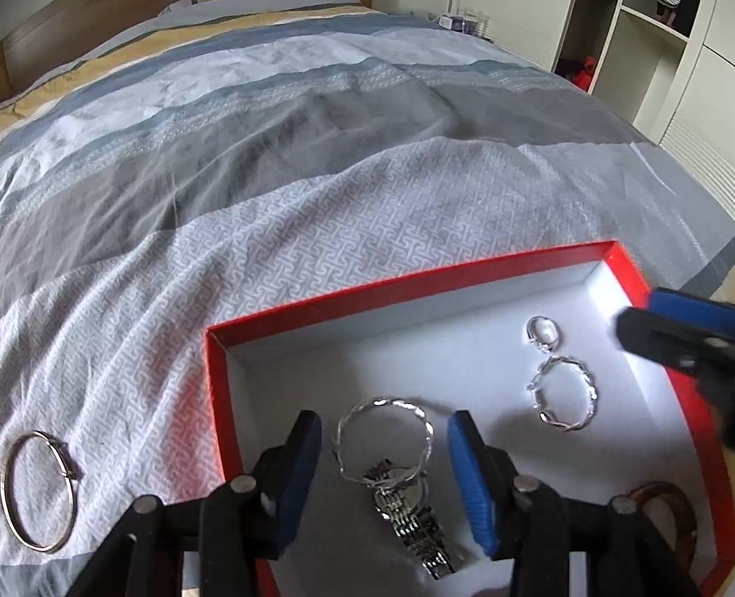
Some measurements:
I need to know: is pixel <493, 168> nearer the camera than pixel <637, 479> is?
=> no
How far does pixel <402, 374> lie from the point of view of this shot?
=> 14.5 centimeters
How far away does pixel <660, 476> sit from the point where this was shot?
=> 11.3 centimeters
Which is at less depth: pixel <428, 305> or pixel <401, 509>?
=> pixel <401, 509>
